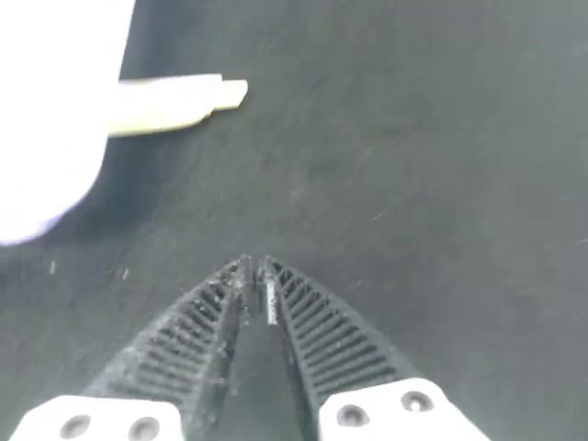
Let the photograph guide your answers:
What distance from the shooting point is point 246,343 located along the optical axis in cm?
16.6

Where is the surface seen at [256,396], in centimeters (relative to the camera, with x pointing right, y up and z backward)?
(-1.3, -7.2, -16.6)

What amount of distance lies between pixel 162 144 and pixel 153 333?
0.092 meters

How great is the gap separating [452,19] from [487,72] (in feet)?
0.114

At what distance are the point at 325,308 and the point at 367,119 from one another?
0.398 feet

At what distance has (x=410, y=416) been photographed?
0.247 ft

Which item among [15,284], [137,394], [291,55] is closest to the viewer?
[137,394]

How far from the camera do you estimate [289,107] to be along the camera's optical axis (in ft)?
0.618

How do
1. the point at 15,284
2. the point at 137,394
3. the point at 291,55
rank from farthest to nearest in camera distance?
1. the point at 291,55
2. the point at 15,284
3. the point at 137,394

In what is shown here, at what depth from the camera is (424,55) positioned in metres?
0.219

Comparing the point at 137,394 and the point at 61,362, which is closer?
the point at 137,394

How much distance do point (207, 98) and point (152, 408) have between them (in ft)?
0.414

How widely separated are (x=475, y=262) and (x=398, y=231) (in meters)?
0.047

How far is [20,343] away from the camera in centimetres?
14.2

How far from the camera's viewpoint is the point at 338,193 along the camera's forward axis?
19.1 cm

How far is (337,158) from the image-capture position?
193mm

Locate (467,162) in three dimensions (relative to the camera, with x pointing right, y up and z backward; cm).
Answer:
(9.4, 2.8, -21.9)

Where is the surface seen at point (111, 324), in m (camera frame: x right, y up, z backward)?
(-0.064, -0.040, -0.152)

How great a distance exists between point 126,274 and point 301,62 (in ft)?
0.394

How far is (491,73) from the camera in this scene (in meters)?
0.234

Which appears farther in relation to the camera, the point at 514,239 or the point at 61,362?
the point at 514,239

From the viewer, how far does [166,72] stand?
0.561ft
